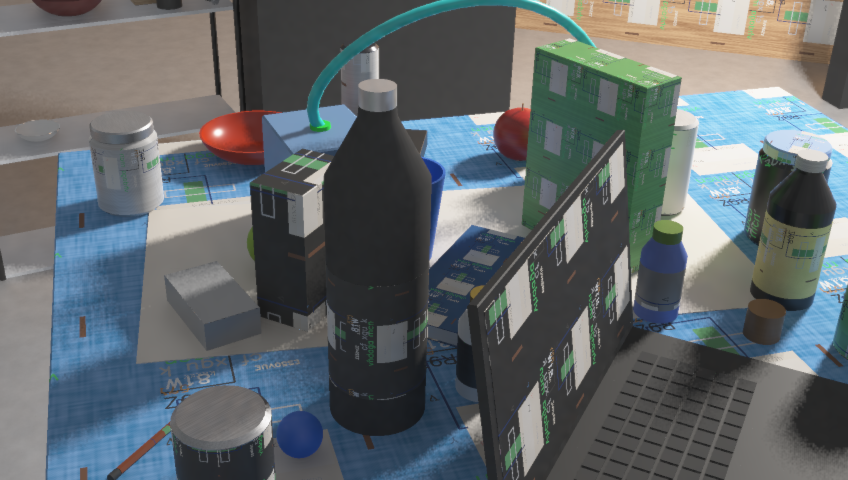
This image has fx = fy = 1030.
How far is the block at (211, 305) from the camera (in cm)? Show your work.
Real span ≈ 6.6 cm
Edges: (187, 324), (238, 284)
Apparent span = √((238 - 187)² + (324 - 284)²) = 65 px
Depth = focal length × real span / apparent span = 1030 × 6.6 / 65 = 104.6 cm
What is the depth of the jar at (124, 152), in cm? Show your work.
Real span ≈ 12.7 cm
Edges: (119, 111), (133, 215)
Apparent span = √((133 - 119)² + (215 - 111)²) = 105 px
Depth = focal length × real span / apparent span = 1030 × 12.7 / 105 = 124.6 cm
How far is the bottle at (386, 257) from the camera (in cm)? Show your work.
Real span ≈ 8.4 cm
Edges: (326, 257), (428, 257)
Apparent span = 428 - 326 = 102 px
Depth = focal length × real span / apparent span = 1030 × 8.4 / 102 = 84.8 cm
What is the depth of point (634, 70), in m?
1.089
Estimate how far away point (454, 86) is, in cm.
245.7
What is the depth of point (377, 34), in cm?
115.7
